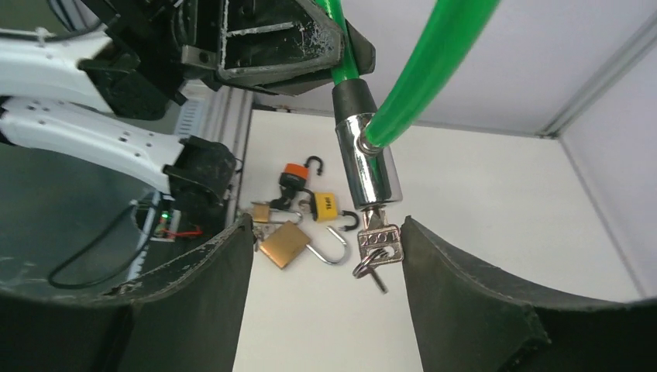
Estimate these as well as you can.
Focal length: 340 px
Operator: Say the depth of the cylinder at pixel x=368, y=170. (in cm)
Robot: Approximately 13.7 cm
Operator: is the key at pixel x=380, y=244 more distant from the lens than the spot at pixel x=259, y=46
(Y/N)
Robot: N
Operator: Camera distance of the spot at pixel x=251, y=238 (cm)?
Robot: Approximately 14.0 cm
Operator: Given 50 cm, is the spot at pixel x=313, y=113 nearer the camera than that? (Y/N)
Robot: N
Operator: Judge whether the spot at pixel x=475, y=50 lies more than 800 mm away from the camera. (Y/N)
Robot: N
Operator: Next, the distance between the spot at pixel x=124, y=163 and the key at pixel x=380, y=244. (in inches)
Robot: Approximately 15.3 in
